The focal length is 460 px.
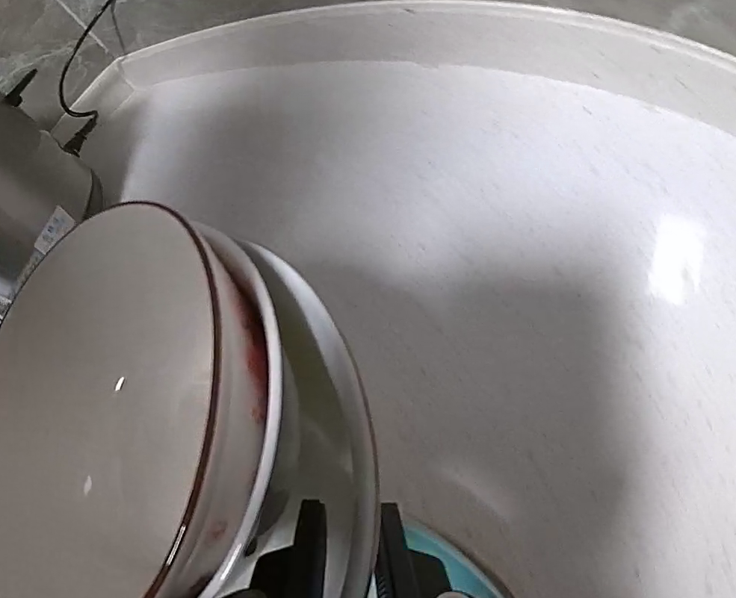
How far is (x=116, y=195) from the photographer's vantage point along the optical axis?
0.445 m

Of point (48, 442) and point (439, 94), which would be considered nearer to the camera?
point (48, 442)

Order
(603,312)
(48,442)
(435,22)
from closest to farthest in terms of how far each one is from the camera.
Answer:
(48,442), (603,312), (435,22)

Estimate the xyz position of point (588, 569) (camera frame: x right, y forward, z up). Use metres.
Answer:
(0.108, 0.172, -0.122)

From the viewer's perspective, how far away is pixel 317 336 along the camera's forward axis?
115mm

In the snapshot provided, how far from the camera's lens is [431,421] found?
232mm

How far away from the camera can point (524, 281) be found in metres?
0.254

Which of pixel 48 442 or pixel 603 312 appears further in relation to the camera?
pixel 603 312

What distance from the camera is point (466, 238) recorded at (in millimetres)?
279

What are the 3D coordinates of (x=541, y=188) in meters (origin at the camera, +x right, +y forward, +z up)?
(0.112, 0.281, 0.076)

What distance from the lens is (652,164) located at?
0.265 metres

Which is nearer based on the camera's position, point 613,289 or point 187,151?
point 613,289

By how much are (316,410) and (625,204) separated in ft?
0.815

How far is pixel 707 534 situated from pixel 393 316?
21.3 cm

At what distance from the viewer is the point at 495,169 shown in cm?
29.8

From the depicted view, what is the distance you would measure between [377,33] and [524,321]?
0.290 meters

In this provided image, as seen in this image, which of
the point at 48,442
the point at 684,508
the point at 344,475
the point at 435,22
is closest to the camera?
the point at 344,475

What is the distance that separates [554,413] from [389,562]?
15.9 cm

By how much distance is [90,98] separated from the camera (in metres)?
0.532

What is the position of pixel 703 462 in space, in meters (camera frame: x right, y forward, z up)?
(0.172, 0.176, -0.072)

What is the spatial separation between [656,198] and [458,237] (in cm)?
13.7

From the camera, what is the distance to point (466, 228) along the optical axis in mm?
282

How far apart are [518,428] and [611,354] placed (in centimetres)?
6.6
